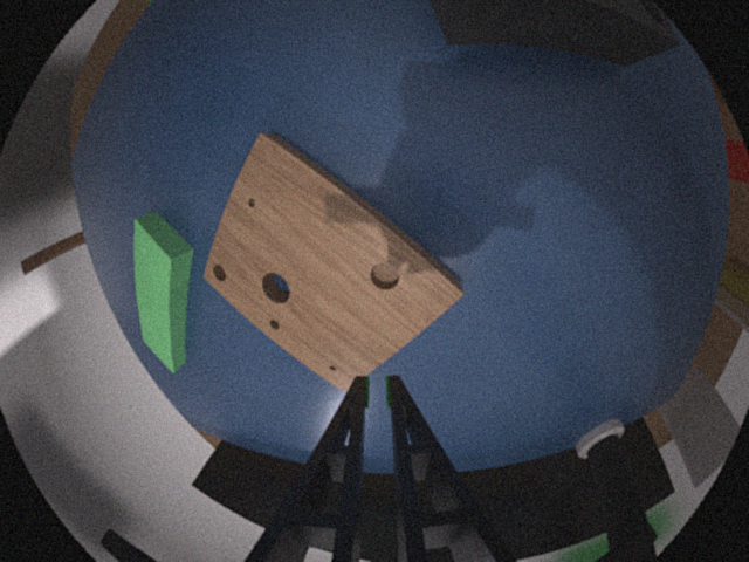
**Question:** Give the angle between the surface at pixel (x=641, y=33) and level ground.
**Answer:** 90 degrees

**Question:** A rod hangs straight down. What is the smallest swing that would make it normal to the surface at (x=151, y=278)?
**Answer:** 0 degrees

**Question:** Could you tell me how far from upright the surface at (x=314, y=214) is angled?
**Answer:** 90 degrees

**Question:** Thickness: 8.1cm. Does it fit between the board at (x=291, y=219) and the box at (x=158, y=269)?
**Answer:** no

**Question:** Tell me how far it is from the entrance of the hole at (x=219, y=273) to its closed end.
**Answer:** 1.3cm

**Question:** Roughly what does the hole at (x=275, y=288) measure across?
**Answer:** 2.8cm

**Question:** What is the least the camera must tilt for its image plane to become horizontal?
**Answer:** 27 degrees

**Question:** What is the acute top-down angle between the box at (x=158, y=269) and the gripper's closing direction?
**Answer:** 55 degrees

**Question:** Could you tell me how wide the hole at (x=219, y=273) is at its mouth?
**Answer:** 1.8cm

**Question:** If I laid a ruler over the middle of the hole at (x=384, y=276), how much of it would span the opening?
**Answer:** 2.0cm

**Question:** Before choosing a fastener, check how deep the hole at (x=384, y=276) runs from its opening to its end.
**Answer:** 1.0cm

